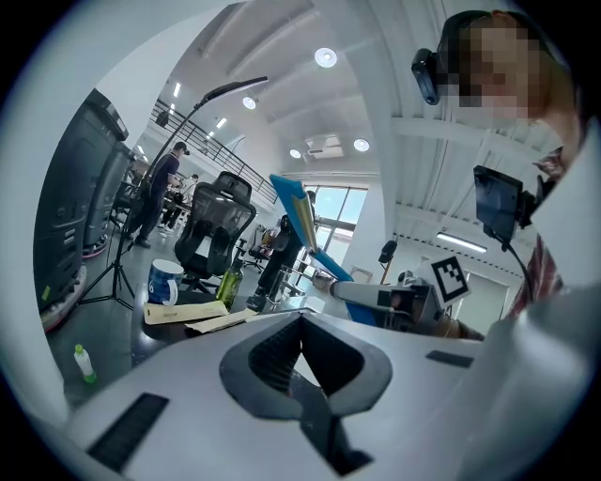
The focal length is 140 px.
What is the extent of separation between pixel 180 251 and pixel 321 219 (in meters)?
5.296

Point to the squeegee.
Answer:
[298, 215]

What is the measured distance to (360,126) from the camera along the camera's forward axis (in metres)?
3.639

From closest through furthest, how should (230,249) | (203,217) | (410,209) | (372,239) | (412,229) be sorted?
1. (203,217)
2. (230,249)
3. (410,209)
4. (412,229)
5. (372,239)

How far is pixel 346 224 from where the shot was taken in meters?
5.166

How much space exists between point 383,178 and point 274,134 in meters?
6.111

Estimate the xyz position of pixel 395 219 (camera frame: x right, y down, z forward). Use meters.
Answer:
(2.459, -0.569, 3.211)

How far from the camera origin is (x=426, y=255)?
3.429m

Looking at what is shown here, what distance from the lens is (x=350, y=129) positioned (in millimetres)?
3918

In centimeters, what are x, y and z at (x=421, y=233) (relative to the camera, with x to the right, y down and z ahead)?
(328.1, -21.9, 315.0)

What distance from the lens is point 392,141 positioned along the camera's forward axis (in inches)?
49.57

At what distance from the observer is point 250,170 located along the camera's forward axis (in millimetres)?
5641

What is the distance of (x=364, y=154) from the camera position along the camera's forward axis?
4484 millimetres

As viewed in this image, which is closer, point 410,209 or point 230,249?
point 230,249

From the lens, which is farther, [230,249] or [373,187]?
[373,187]

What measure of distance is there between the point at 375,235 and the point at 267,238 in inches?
135.31

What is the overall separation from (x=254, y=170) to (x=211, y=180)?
6.255ft

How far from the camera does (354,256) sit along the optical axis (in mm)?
4568
